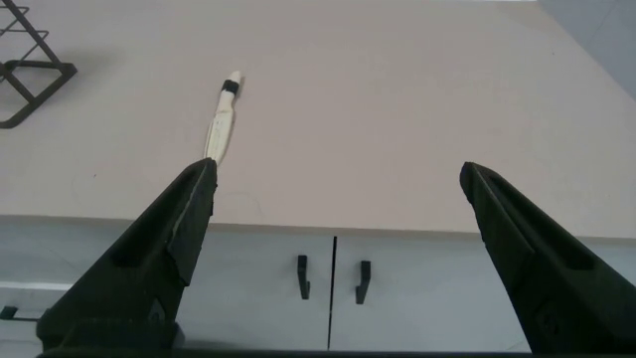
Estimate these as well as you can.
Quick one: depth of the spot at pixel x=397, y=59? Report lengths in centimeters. 53.4
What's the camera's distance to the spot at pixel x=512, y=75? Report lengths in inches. 19.5
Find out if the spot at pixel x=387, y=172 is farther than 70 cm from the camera Nope
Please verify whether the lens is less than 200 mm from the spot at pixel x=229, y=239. Nope
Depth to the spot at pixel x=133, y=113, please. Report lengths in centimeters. 45.3
